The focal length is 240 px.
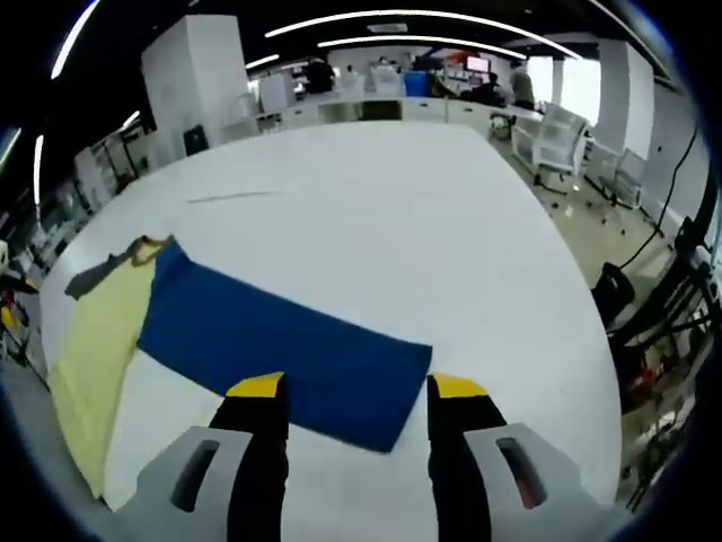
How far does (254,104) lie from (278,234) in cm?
269.0

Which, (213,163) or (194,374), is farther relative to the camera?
(213,163)

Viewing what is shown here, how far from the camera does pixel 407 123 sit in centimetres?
73.2

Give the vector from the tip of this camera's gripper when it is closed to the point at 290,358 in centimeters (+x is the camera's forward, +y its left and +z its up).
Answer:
(5.0, 6.4, -1.4)

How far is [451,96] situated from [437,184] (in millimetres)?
2071

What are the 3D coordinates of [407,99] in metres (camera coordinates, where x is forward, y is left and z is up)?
(1.663, -0.445, 1.497)

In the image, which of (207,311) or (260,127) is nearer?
(207,311)

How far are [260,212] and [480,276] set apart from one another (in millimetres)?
327

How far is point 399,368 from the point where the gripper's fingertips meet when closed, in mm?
45

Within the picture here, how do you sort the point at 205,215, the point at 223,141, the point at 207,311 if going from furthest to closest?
1. the point at 223,141
2. the point at 205,215
3. the point at 207,311

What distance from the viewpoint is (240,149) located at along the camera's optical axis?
0.762m

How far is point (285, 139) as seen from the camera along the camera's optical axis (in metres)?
0.734

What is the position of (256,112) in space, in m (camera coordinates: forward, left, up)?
(2.043, 1.100, 1.755)

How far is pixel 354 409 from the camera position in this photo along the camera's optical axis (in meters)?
0.146

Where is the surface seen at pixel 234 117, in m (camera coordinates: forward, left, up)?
(2.076, 1.411, 1.773)

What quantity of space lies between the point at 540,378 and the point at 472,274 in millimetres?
124

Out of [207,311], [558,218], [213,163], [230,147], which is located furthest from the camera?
[558,218]

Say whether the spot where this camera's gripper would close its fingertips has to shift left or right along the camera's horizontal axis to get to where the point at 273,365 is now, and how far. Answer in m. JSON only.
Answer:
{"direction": "left", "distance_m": 0.078}

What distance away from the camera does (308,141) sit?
2.146ft

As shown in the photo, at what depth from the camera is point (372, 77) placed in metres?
1.673

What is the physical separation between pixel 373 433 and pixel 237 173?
637 millimetres

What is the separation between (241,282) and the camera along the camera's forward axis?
24.5 centimetres

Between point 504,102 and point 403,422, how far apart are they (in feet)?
9.263

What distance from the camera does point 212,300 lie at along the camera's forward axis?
0.230 metres

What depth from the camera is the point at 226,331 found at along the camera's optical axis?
7.89 inches

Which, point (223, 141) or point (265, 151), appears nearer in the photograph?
point (265, 151)

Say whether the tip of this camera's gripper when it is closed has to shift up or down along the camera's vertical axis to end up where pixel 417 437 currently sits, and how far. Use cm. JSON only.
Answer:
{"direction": "down", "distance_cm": 5.4}
